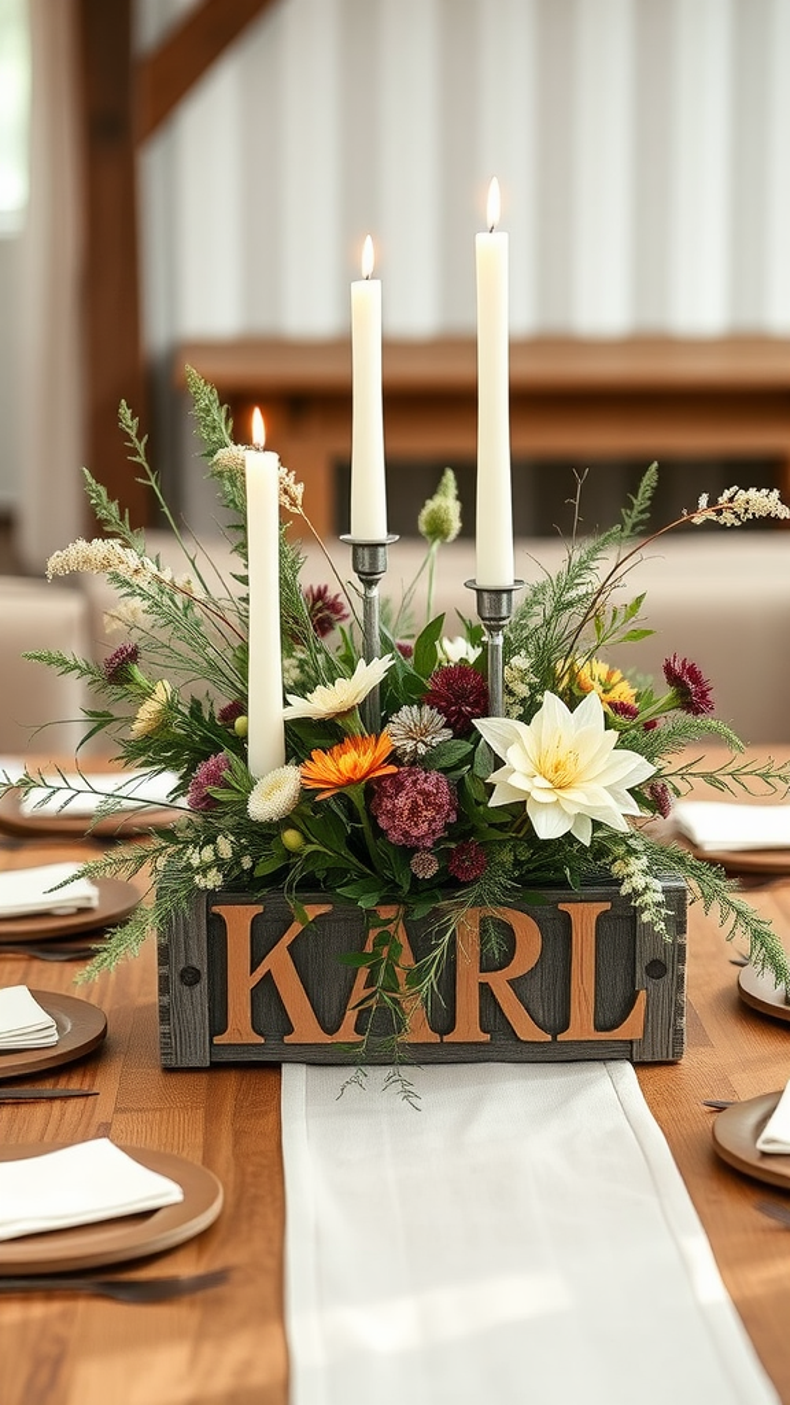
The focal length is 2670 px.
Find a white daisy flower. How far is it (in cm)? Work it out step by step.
Position in the image: (339, 692)
Edge pixels: (285, 719), (394, 662)
Size in pixels = √((394 - 285)² + (719 - 662)²) = 123 px
Physical size ≈ 8.2 cm
Depth = focal length · physical size / size in pixels = 2670 · 8.2 / 123 = 178.0 cm
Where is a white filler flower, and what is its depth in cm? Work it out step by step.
Position in the image: (564, 769)
Edge pixels: (475, 723), (638, 807)
Size in pixels = √((638 - 475)² + (807 - 723)²) = 183 px
Physical size ≈ 12.1 cm
Depth = focal length · physical size / size in pixels = 2670 · 12.1 / 183 = 176.5 cm
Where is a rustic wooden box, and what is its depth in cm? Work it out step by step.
Position in the image: (480, 1000)
Edge pixels: (159, 984), (682, 984)
Size in pixels = 682 - 159 = 523 px
Physical size ≈ 35.8 cm
Depth = focal length · physical size / size in pixels = 2670 · 35.8 / 523 = 182.8 cm
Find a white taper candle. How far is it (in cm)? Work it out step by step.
Position in the image: (493, 408)
Edge pixels: (493, 180), (495, 587)
Size in pixels = √((495 - 493)² + (587 - 180)²) = 407 px
Physical size ≈ 26.7 cm
Depth = focal length · physical size / size in pixels = 2670 · 26.7 / 407 = 175.2 cm
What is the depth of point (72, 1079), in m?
1.830
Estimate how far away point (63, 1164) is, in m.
1.644
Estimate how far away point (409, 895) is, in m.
1.801
